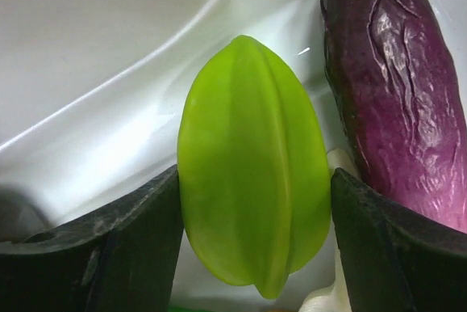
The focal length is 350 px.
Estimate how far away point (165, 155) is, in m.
0.163
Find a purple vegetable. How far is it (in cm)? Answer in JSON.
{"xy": [391, 75], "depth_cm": 11.5}
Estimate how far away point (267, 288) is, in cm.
12.3
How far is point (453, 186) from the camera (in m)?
0.118
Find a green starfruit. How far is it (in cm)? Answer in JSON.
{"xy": [251, 152], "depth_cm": 11.8}
